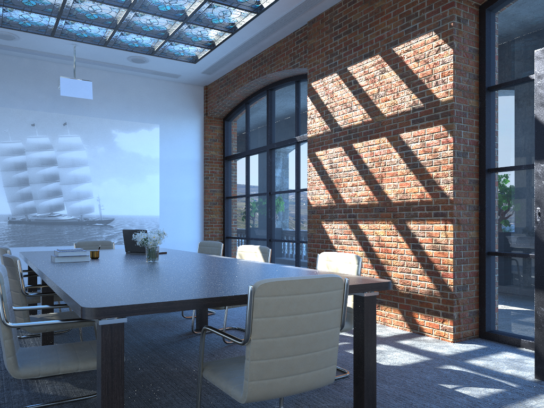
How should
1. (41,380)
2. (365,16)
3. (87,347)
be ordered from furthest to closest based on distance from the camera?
(365,16) > (41,380) > (87,347)

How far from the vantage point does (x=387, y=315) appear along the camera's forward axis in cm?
531

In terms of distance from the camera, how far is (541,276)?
11.4 feet

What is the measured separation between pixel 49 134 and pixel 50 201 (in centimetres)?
118

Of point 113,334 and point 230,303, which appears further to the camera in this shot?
point 230,303

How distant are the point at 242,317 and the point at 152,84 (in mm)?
5563

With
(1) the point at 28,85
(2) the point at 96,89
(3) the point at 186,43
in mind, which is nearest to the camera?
(3) the point at 186,43

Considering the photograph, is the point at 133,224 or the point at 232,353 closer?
the point at 232,353

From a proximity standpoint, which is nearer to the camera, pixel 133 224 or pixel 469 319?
pixel 469 319

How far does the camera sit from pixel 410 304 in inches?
198

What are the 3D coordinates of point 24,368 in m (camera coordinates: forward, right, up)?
(2.50, -1.31, -0.77)

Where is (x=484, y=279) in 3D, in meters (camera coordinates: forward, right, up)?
(4.72, 2.13, -0.57)

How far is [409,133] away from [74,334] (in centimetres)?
412

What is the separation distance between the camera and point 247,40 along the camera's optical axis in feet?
23.9

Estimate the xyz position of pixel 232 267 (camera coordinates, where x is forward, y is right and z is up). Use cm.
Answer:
(376, -32, -36)

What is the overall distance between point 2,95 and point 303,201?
5354 millimetres

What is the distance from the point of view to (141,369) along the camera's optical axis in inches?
147

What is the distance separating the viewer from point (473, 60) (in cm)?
472

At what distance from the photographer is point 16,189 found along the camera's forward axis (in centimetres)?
802

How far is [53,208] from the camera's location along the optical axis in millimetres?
8326

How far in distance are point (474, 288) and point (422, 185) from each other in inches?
45.7

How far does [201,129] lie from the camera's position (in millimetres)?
9773

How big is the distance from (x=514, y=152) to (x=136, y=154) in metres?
6.75
